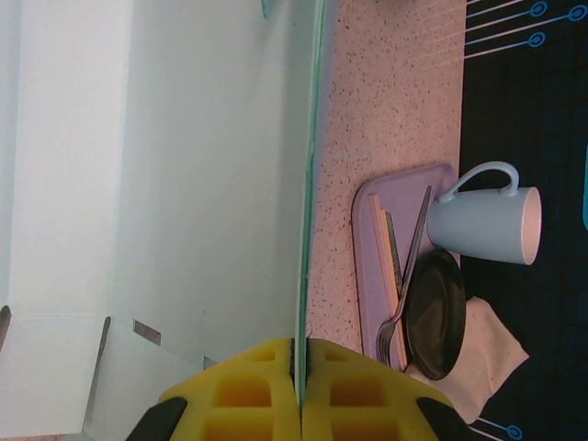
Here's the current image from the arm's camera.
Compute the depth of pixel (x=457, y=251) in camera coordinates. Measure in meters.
About 0.418 meters from the camera.

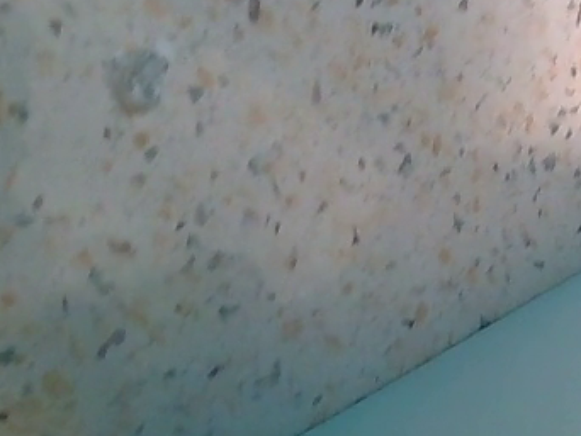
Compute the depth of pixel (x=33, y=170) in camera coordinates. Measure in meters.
About 0.087 meters from the camera.

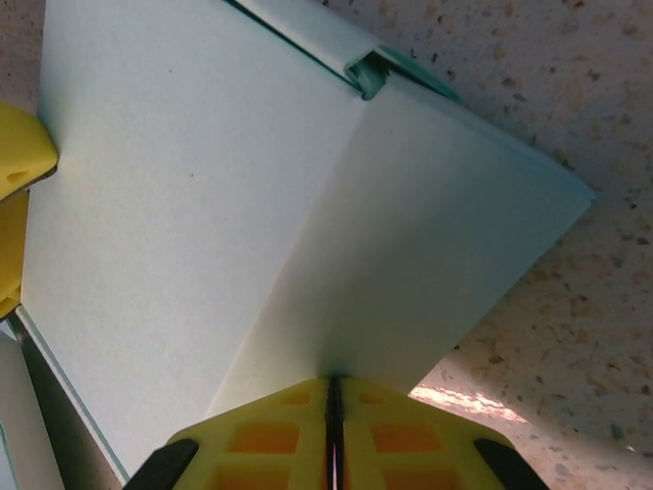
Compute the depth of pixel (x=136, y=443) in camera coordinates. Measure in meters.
About 0.133 meters from the camera.

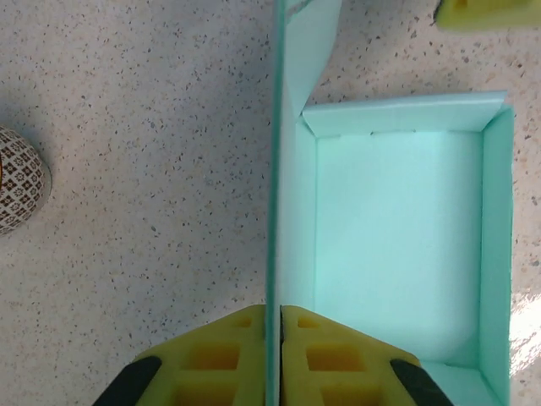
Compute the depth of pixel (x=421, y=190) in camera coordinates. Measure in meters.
About 0.197 meters from the camera.

